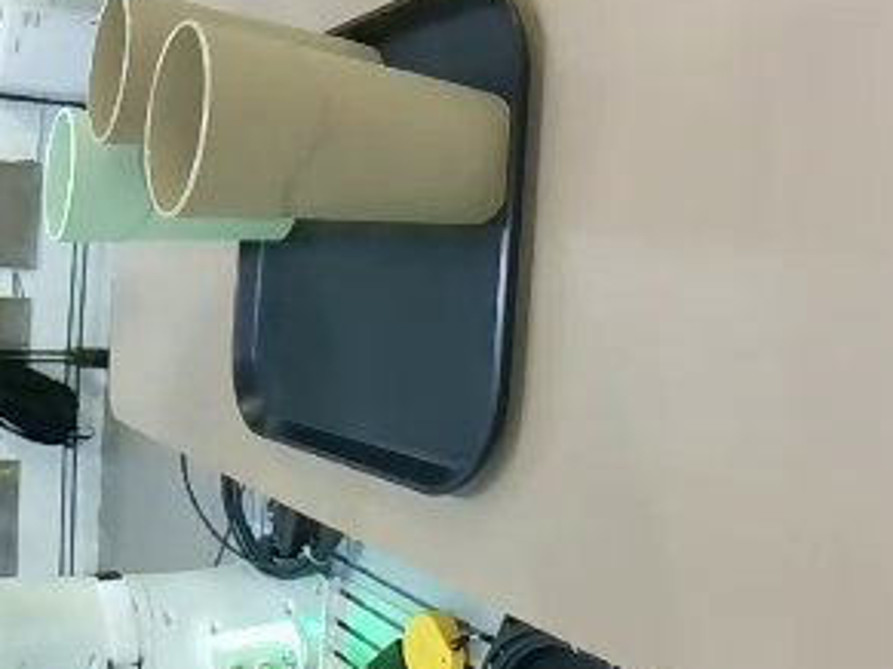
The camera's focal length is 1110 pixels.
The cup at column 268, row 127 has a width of 7 cm.
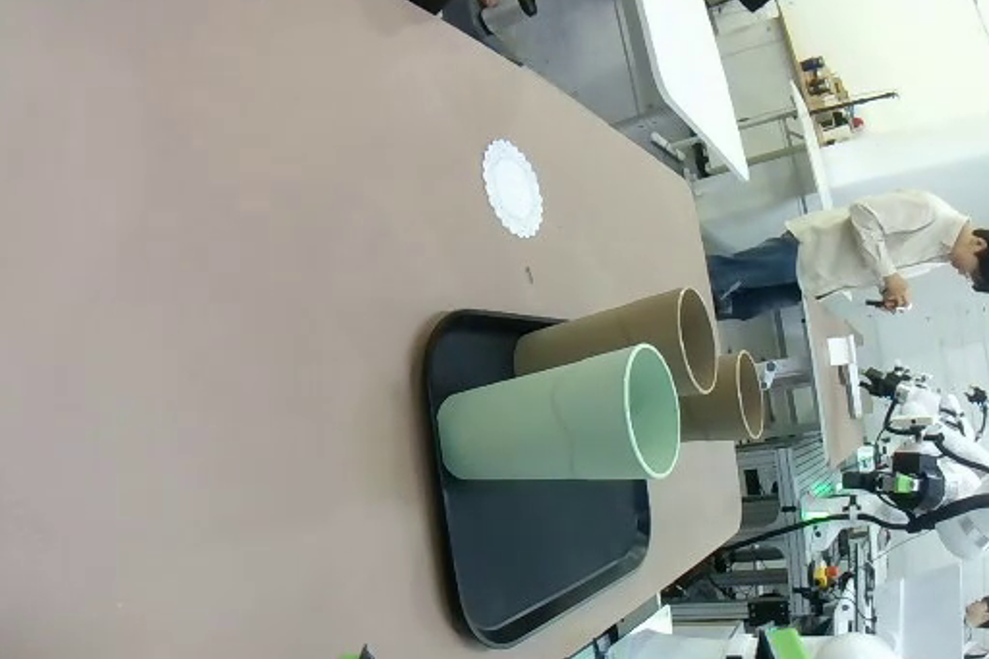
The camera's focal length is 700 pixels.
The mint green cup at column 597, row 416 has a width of 7 cm.
